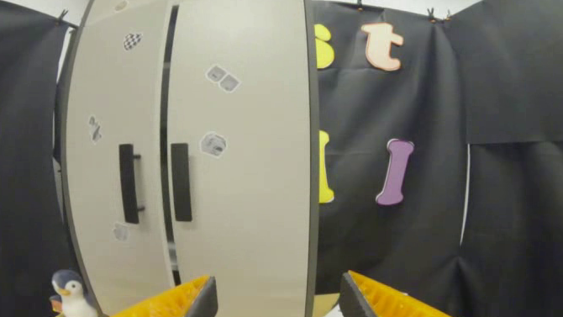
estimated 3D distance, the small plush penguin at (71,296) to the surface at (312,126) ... 865 mm
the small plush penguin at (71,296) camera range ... 517 mm
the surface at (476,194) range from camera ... 947 mm
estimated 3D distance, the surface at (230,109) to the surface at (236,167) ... 117 mm
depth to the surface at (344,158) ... 1041 mm
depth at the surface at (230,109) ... 463 mm
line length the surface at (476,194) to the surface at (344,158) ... 639 mm
